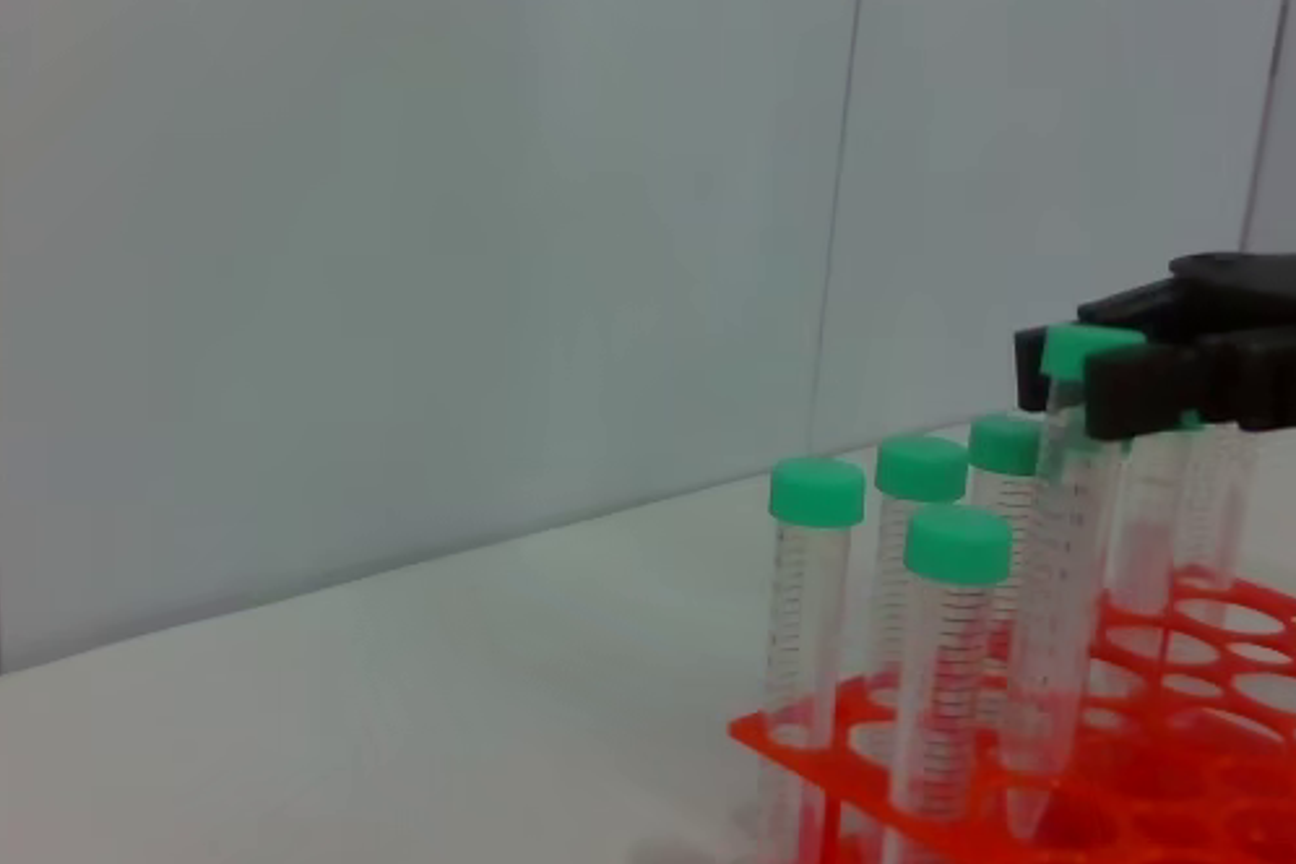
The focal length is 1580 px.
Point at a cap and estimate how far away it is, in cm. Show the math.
Position in the image: (956, 542)
Endpoints: (953, 581), (965, 509)
Size in the image = √((965 − 953)² + (581 − 509)²) = 73 px
Physical size ≈ 1.6 cm
Distance = focal length × physical size / size in the image = 1580 × 1.6 / 73 = 34.6 cm
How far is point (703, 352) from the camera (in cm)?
68.6
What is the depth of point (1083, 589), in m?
0.357
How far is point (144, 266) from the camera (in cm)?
50.7
